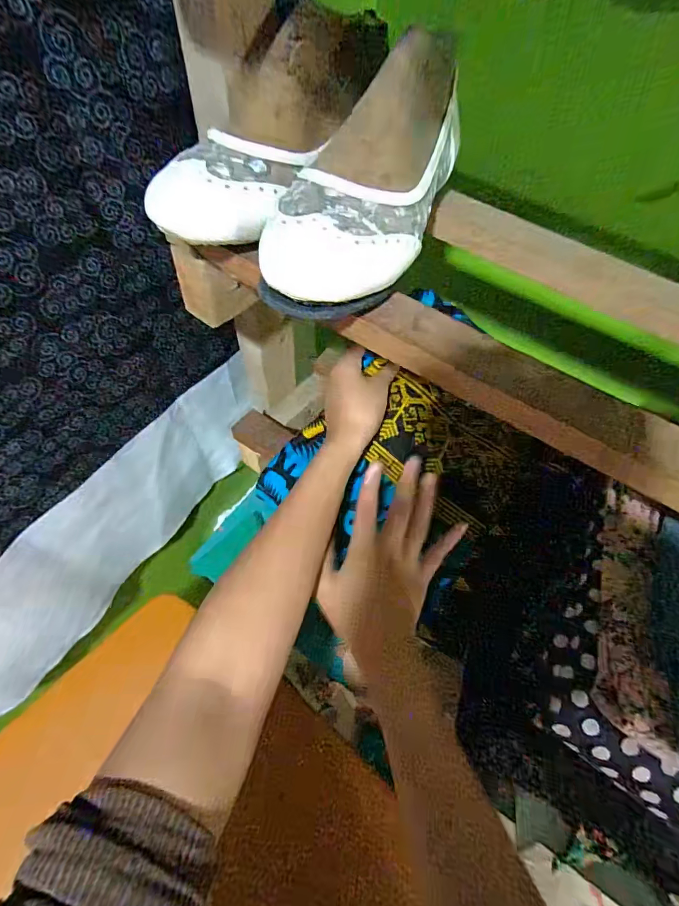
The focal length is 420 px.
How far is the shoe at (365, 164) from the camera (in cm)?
24.7
